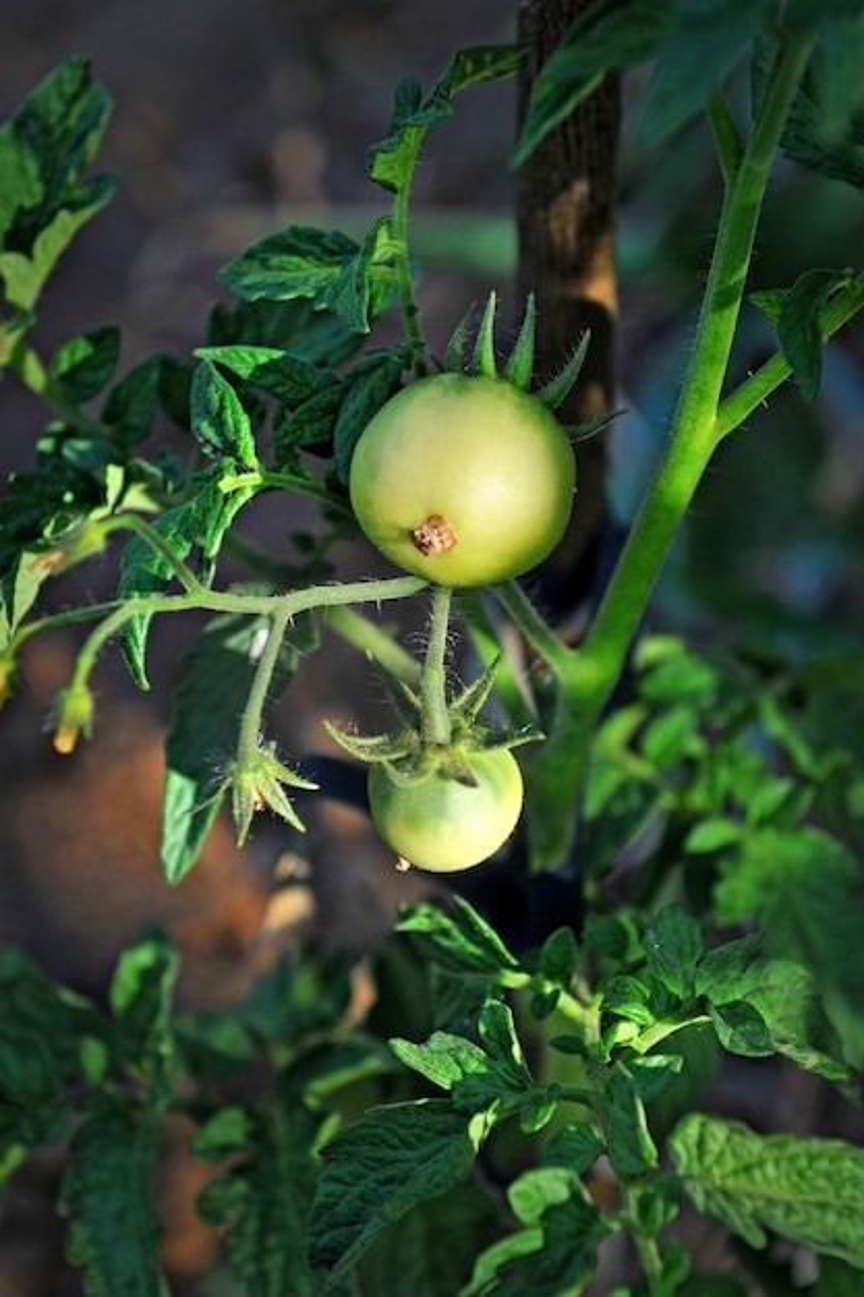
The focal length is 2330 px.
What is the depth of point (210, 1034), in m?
0.641
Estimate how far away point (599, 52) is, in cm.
38.8
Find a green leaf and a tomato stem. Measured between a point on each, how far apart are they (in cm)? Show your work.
Green leaf: at (212, 728), depth ≈ 53.2 cm
Tomato stem: at (670, 477), depth ≈ 47.1 cm
Offset in the image plane ≈ 11.2 cm
Depth offset = 53.2 - 47.1 = 6.1 cm
Straight-line distance = sqrt(offset in the image plane^2 + depth offset^2) = sqrt(11.2^2 + 6.1^2) = 12.8 cm
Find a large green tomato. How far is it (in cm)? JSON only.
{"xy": [463, 479], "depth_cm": 43.2}
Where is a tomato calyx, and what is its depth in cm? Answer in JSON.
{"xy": [415, 738], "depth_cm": 46.3}
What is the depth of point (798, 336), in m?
0.431
